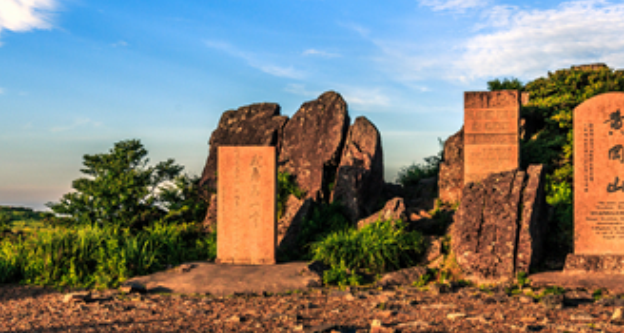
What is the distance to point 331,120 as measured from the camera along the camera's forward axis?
1653cm

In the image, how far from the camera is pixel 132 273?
35.6 ft

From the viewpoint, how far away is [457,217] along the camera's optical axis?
430 inches

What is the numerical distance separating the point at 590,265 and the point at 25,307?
7947 mm

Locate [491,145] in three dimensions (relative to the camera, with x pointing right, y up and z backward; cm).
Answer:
(412, 49, -1574)

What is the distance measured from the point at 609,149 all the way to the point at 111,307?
7756 mm

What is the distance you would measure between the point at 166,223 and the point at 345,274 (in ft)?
16.3

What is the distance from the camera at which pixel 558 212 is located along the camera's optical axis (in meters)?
12.6

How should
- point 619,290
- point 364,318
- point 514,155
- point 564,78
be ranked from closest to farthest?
1. point 364,318
2. point 619,290
3. point 514,155
4. point 564,78

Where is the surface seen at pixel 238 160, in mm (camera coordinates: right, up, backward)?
(-1290, 104, -11914)

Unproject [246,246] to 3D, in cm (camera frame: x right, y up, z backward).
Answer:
(-115, -139, -1193)

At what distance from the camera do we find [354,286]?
10.1 meters

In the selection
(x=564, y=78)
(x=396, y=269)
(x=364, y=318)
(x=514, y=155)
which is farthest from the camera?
(x=564, y=78)

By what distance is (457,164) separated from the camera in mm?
16304

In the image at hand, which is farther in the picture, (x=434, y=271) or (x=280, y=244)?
(x=280, y=244)

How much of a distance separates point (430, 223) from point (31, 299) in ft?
24.2

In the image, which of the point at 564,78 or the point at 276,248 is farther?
the point at 564,78

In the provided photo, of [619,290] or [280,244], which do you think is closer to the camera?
[619,290]

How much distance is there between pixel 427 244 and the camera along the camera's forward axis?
39.1 feet

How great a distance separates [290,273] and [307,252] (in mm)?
2297

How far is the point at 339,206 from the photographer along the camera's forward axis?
588 inches

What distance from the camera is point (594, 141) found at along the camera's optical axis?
10838mm

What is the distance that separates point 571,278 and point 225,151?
19.5 ft
